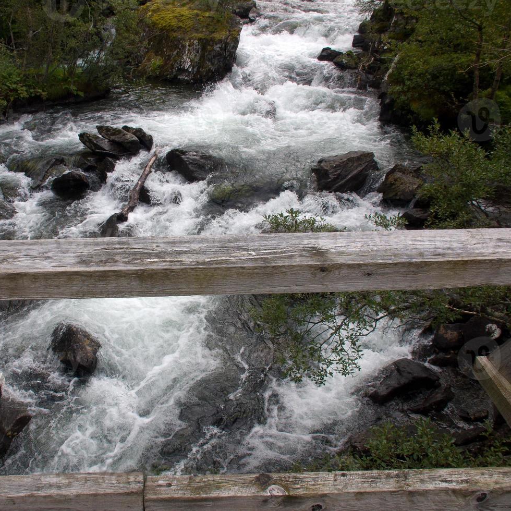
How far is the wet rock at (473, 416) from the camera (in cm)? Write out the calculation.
Endpoints: (458, 415), (489, 414)
Physical size ~ 30.9 cm
Apparent size = sqrt((489 - 458)**2 + (415 - 414)**2) = 31 px
Focal length ~ 480 px
Depth = focal length * physical size / apparent size = 480 * 30.9 / 31 = 478.5 cm
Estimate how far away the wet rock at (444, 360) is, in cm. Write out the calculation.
Endpoints: (427, 360), (457, 360)
Physical size ~ 33.4 cm
Apparent size = 457 - 427 = 30 px
Depth = focal length * physical size / apparent size = 480 * 33.4 / 30 = 534.4 cm
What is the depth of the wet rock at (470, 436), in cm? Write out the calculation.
Endpoints: (454, 440), (487, 430)
Physical size ~ 28.2 cm
Apparent size = sqrt((487 - 454)**2 + (440 - 430)**2) = 34 px
Depth = focal length * physical size / apparent size = 480 * 28.2 / 34 = 398.1 cm
